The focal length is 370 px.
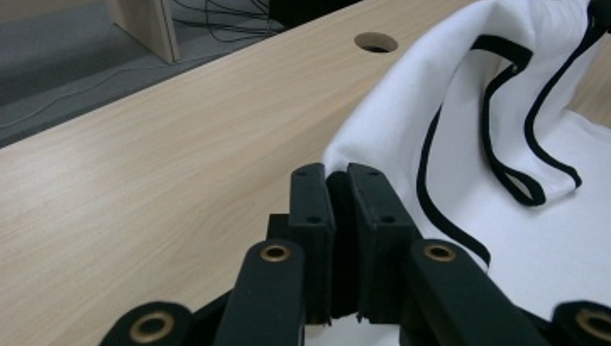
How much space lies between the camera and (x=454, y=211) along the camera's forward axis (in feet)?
0.785

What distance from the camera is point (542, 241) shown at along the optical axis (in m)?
0.233

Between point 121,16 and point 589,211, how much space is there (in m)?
2.104

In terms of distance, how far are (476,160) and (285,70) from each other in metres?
0.198

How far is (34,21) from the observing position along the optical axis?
6.285 ft

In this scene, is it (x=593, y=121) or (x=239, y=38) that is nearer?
(x=593, y=121)

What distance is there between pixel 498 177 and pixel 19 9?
4.742 feet

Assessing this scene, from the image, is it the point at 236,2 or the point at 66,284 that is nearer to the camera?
the point at 66,284

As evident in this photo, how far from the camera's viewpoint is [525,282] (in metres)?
0.214

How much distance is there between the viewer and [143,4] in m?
1.567

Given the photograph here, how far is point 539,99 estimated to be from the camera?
269 millimetres

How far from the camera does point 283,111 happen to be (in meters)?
0.317

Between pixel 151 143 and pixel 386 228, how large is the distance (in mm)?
247

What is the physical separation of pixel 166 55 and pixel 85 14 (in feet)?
2.521

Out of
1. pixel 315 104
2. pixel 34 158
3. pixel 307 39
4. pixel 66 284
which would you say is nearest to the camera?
pixel 66 284

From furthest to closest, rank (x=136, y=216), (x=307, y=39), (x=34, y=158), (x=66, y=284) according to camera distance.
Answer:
(x=307, y=39)
(x=34, y=158)
(x=136, y=216)
(x=66, y=284)

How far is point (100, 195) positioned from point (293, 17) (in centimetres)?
149.1

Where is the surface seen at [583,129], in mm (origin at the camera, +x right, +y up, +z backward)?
(236, 37, -311)

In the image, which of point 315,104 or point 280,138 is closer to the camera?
point 280,138

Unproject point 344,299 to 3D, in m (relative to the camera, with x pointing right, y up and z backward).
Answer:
(0.009, -0.030, -0.088)

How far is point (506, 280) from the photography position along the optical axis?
214 millimetres

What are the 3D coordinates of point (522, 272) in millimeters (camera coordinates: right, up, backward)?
(129, -59, -218)

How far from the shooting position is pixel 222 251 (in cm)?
21.9
